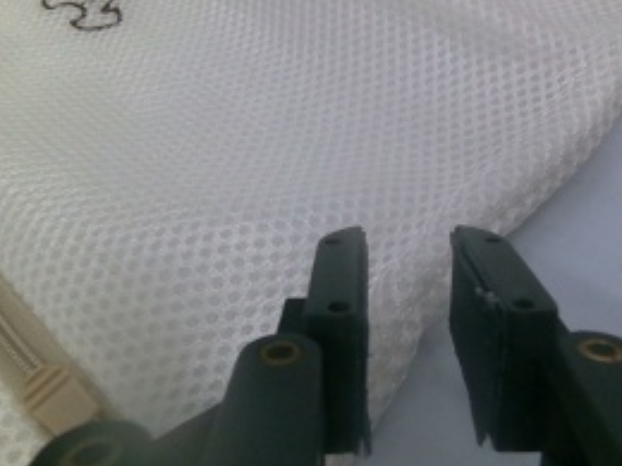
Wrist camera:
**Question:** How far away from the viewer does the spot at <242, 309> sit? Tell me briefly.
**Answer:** The depth at the spot at <242, 309> is 10.1 centimeters.

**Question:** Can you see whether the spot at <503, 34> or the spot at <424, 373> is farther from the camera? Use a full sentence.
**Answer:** Measured from the camera, the farther of the spot at <503, 34> and the spot at <424, 373> is the spot at <503, 34>.

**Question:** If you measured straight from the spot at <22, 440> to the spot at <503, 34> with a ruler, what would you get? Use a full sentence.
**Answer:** Measured in 3D, the distance from the spot at <22, 440> to the spot at <503, 34> is 17.1 centimeters.

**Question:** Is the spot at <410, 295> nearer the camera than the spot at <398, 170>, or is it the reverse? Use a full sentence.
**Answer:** Depth-wise, of the spot at <410, 295> and the spot at <398, 170>, the nearer is the spot at <410, 295>.

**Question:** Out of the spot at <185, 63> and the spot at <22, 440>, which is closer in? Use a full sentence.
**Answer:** Between the spot at <22, 440> and the spot at <185, 63>, the nearer to the camera turns out to be the spot at <22, 440>.

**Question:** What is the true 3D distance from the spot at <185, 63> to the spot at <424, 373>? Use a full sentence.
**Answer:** The actual distance between the spot at <185, 63> and the spot at <424, 373> is close to 14.1 centimeters.

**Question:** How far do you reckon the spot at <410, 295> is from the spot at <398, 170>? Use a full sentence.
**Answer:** As the crow flies, the spot at <410, 295> to the spot at <398, 170> is 5.2 centimeters.

